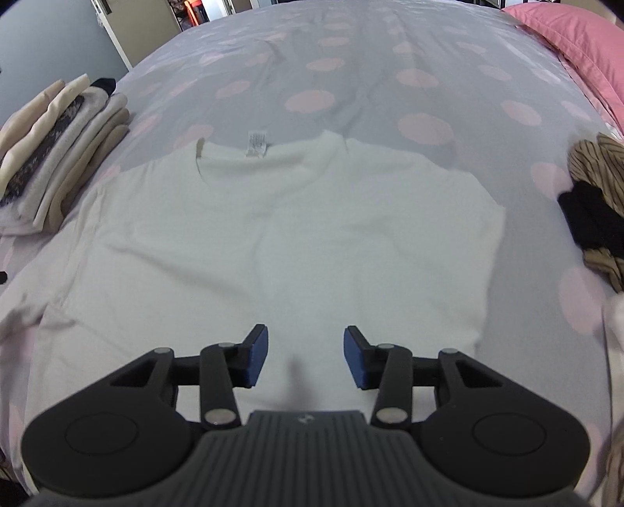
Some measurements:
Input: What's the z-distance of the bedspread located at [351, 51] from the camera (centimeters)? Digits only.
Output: 46.6
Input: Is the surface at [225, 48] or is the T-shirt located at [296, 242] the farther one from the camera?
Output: surface at [225, 48]
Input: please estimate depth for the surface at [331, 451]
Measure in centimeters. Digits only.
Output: 4.6
